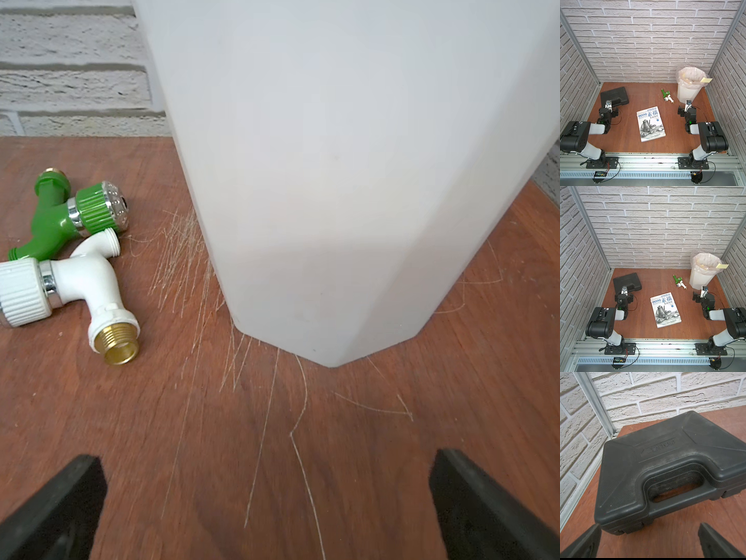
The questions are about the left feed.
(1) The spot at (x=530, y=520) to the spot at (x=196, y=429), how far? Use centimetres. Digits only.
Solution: 15.2
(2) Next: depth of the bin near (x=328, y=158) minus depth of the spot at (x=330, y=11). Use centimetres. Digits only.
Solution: 2.8
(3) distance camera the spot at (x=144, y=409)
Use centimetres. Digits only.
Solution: 19.3
